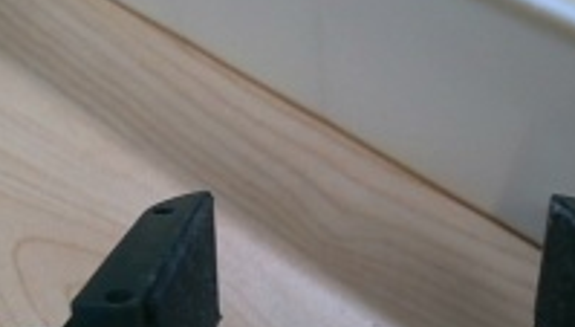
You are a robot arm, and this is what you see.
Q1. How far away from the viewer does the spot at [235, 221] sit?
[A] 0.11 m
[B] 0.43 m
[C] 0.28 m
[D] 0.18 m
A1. D

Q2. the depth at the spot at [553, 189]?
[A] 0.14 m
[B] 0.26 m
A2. A

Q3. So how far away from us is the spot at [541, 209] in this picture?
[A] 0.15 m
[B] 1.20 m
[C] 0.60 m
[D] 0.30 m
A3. A

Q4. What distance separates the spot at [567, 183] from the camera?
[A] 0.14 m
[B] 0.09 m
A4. A

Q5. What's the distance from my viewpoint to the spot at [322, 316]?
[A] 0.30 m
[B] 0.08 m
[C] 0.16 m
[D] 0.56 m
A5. C

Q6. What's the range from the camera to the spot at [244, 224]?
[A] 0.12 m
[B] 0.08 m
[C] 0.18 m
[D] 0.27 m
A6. C

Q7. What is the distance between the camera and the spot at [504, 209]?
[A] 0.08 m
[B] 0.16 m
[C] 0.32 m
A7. B

